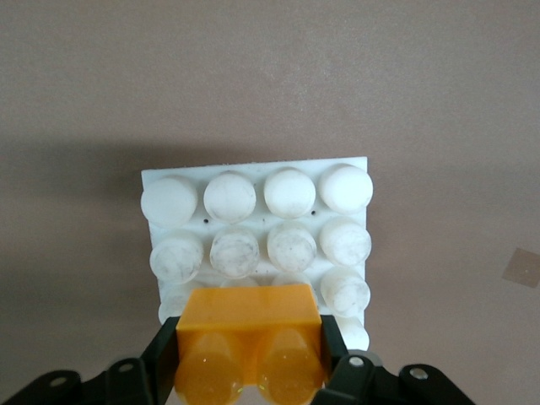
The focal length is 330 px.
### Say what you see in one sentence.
My black gripper is holding an orange toy brick with rounded studs over a larger white studded brick on a plain brownish surface.

### Which is at less depth: the spot at (169, 376) or the spot at (32, 26)? Answer in JSON.
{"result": "spot at (169, 376)"}

### what's the gap in depth from the spot at (212, 338) to the spot at (424, 348)
(Unit: cm) Answer in JSON.
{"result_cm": 10.4}

### Please report the distance between the lens and the spot at (129, 166). (Unit: cm) Answer in JSON.
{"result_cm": 18.3}

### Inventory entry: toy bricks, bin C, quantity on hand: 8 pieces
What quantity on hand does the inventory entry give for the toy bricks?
The entry gives a quantity on hand of 8 pieces.

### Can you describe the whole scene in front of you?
I'm looking at a plain brownish-grey surface with a white studded toy brick on it, casting a soft shadow to the left. An orange studded brick is held between my black gripper fingers at the bottom of the view, covering part of the white one. There's also a small brown square patch near the right edge.

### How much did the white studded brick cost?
I can't tell what the white brick cost from a photo.

### Please report the distance between the lens and the yellow block at (248, 333). (Unit: cm) Answer in JSON.
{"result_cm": 13.5}

